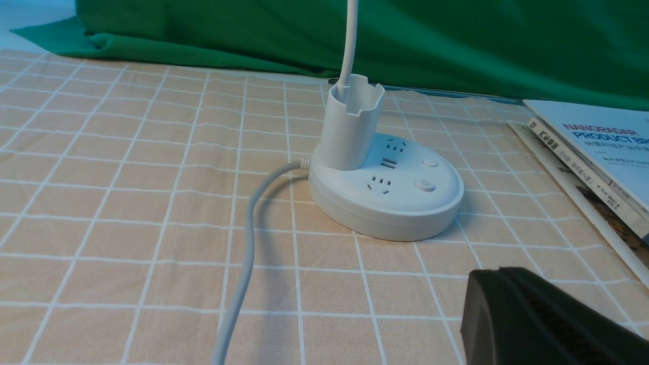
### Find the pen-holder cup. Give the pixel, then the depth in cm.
(350, 121), 34.2 centimetres

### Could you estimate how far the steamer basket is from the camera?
I don't see any steamer basket in this image.

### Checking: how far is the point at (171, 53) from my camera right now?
About 57.9 centimetres from the camera.

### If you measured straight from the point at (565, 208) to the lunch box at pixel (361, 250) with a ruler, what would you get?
I can't find the lunch box in this picture.

